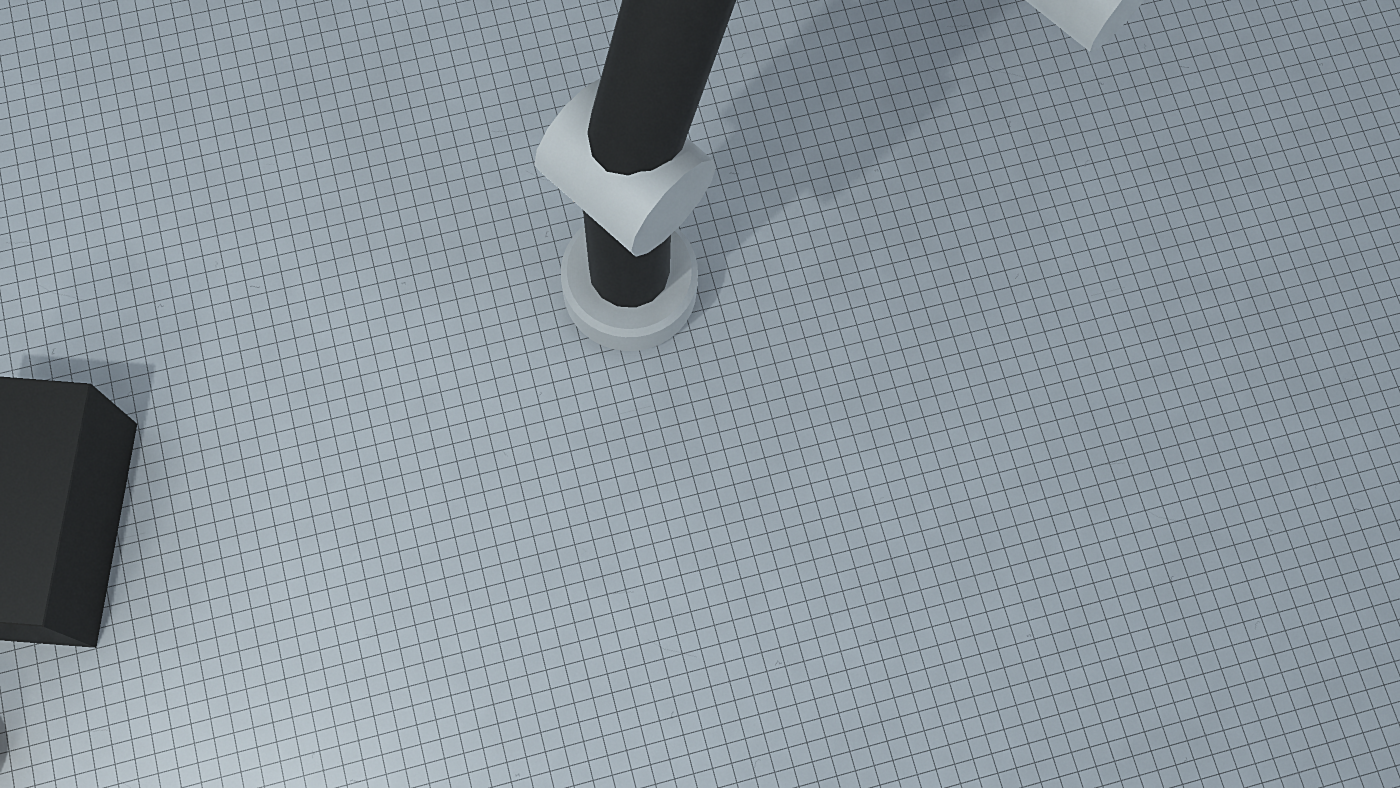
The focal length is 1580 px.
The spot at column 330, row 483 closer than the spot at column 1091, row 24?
no

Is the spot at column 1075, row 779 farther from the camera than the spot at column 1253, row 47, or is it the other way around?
The spot at column 1253, row 47.

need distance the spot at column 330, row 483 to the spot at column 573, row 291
Straight line: 19.0 cm.

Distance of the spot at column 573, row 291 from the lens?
The spot at column 573, row 291 sits about 97.2 cm away.

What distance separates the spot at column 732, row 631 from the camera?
The depth is 95.0 cm.

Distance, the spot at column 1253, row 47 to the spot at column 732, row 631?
Estimated: 53.4 cm.

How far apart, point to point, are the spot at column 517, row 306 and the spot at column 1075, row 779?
They're about 44.6 cm apart.

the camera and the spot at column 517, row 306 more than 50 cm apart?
yes

